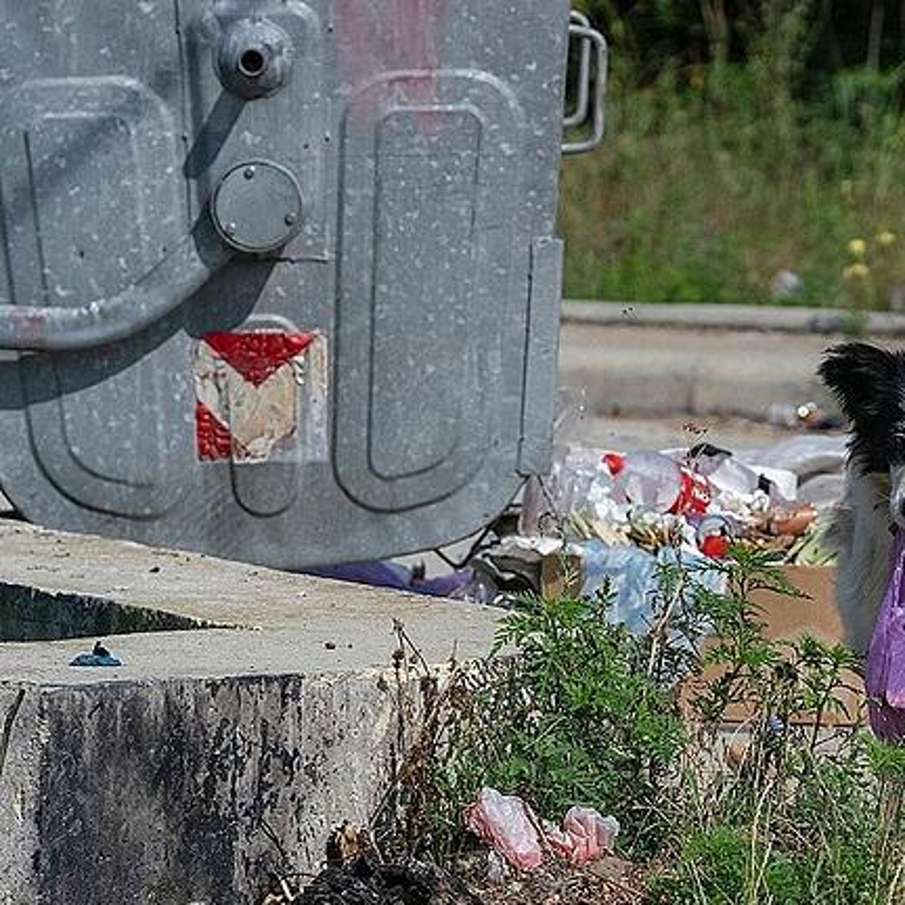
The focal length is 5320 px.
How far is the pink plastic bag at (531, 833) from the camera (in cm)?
843.4
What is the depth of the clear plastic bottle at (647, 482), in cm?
1426.6
